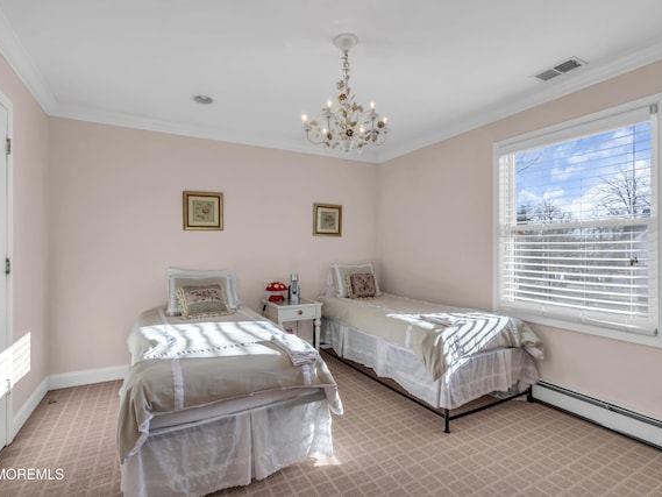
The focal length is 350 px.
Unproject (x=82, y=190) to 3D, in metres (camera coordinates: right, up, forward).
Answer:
(-2.38, 0.55, 3.31)

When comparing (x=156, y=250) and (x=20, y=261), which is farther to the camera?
(x=156, y=250)

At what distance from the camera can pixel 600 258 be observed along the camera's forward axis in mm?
2743

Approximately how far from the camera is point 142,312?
3.50m

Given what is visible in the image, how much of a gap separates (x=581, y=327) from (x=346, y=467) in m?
2.09

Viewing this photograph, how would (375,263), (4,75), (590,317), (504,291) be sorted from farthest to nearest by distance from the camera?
(375,263)
(504,291)
(590,317)
(4,75)

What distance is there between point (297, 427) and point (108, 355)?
238cm

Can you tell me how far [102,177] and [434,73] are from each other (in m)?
3.16

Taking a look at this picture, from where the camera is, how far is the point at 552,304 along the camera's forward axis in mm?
3048

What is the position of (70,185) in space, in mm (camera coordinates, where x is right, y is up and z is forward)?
(-2459, 592, 3263)

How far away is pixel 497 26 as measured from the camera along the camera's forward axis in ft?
7.07

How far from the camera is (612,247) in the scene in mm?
2681

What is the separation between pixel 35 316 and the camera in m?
2.85

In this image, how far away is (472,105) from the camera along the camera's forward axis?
3.35m

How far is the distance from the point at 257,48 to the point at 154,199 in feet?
6.63

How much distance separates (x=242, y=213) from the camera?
4.06 meters

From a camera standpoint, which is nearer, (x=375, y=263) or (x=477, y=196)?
(x=477, y=196)

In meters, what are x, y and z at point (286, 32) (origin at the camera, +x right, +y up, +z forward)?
(-0.28, 1.34, 2.18)

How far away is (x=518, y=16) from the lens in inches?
81.6

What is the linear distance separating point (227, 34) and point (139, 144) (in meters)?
1.90

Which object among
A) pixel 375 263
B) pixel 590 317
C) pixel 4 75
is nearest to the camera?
pixel 4 75

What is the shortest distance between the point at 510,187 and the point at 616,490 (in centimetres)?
236
